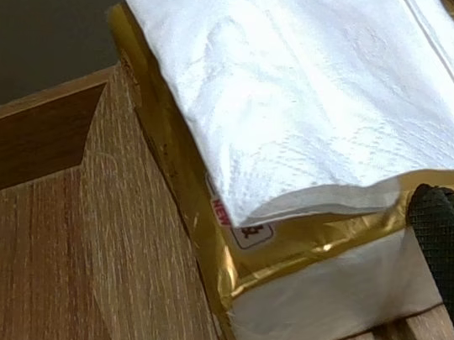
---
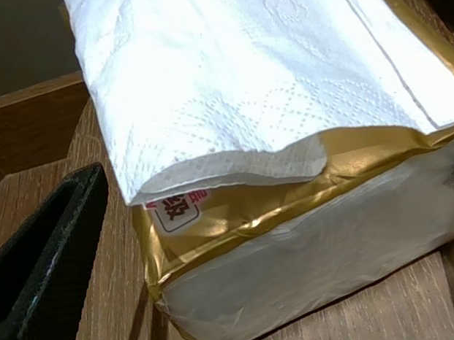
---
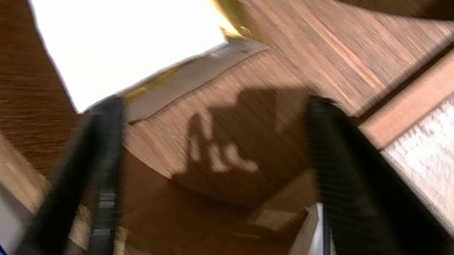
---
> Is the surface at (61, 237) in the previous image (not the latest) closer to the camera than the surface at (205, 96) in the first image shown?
yes
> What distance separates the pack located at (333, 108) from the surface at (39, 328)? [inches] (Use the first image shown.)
10.0
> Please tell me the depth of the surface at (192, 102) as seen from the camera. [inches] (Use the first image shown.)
5.3
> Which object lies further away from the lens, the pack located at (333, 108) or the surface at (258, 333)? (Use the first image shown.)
surface at (258, 333)
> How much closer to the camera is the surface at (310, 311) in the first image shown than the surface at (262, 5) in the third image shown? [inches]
5.2
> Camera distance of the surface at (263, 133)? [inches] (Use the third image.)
11.4
